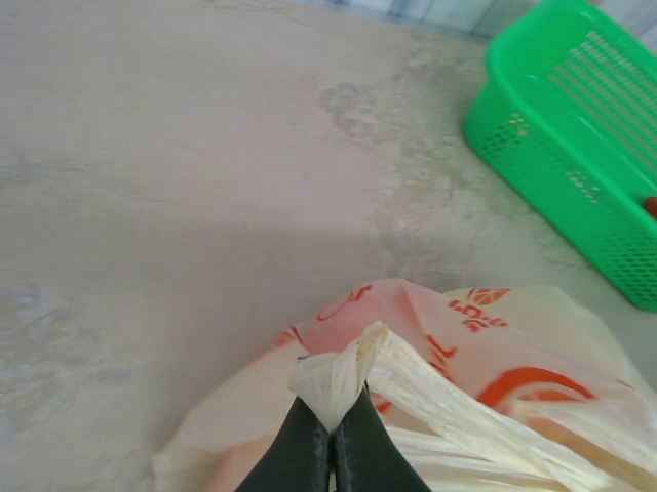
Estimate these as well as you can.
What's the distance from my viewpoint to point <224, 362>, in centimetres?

Depth: 28 cm.

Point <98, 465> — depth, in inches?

Roughly 9 in.

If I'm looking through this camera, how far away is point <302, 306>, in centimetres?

Close to 32 cm.

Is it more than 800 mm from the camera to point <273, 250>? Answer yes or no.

no

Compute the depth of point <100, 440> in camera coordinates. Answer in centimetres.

24 cm or so.

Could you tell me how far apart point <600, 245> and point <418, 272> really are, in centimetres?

21 cm or so.

